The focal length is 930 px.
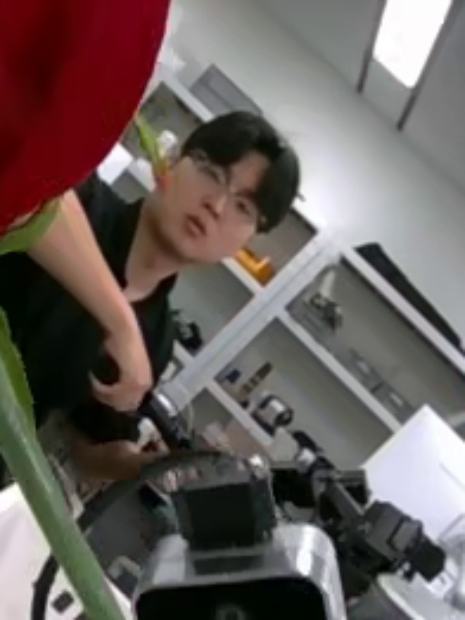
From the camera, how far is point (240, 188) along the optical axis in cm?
143.7

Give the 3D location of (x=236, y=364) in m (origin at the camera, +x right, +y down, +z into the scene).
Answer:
(0.014, 0.341, 5.766)

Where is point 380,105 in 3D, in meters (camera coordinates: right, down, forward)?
(0.870, -1.212, 6.035)

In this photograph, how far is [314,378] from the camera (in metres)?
5.804

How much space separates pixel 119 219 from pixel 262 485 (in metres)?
1.390

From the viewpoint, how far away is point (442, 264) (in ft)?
19.709

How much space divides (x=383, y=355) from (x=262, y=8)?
7.474 ft

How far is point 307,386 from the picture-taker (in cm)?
579.7

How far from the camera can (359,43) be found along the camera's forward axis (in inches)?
221.55

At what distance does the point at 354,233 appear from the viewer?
5995 millimetres

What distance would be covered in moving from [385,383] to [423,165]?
4.477ft

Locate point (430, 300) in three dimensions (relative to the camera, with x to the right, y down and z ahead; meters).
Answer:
(1.188, -0.038, 5.968)

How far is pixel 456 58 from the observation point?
16.203 ft

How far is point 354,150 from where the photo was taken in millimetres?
6070

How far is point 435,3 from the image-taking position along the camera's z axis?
457.1 centimetres
